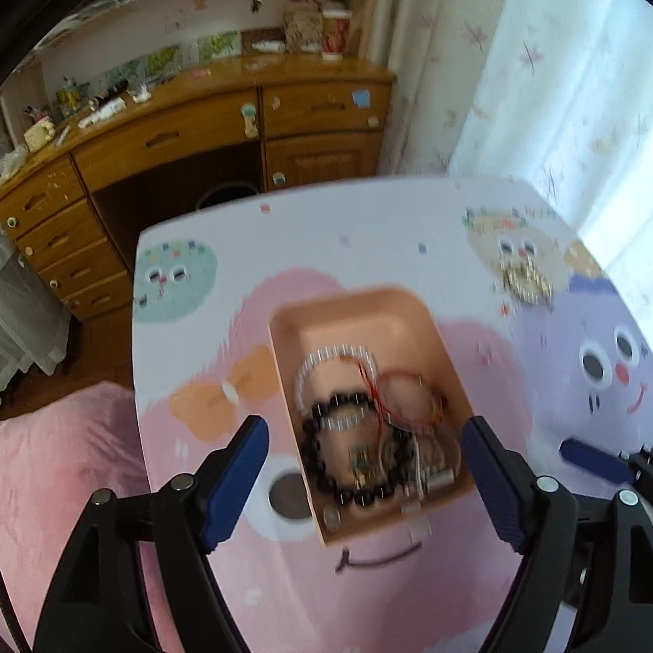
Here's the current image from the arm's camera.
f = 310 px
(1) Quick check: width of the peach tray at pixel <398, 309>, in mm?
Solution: around 134 millimeters
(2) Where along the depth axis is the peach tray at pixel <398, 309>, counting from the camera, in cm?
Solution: around 27.5 centimeters
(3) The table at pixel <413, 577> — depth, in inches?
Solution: around 7.5 inches
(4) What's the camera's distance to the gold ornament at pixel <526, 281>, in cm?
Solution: around 34.7 centimeters
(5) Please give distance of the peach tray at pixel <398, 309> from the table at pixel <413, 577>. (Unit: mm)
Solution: around 232 millimeters
